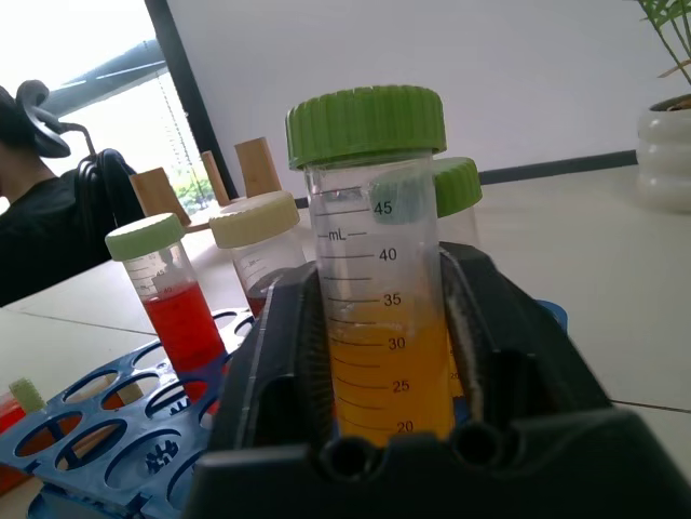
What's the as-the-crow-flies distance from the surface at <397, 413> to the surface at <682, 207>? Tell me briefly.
Roughly 359 millimeters.
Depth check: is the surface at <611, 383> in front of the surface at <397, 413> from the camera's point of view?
nope
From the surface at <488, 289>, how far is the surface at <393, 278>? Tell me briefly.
Approximately 19 millimeters.
